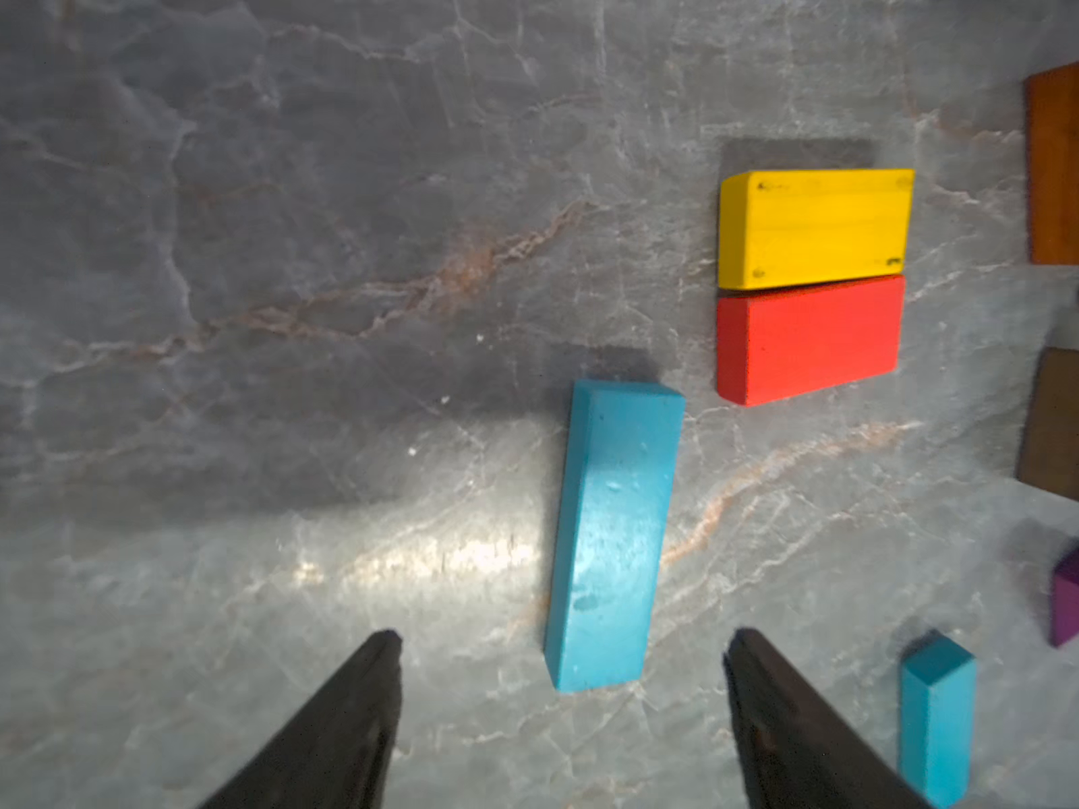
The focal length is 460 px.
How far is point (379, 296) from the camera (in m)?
0.112
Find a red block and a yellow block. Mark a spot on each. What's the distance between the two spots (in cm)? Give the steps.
Red block: pixel (800, 341), depth ~ 13.6 cm
Yellow block: pixel (808, 226), depth ~ 12.8 cm
Difference across the image ~ 2.9 cm
Depth difference = 13.6 - 12.8 = 0.8 cm
Distance = sqrt(difference across the image**2 + depth difference**2) = sqrt(2.9**2 + 0.8**2) = 3.0 cm
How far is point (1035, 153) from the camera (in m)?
0.166
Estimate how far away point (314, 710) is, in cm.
7.1
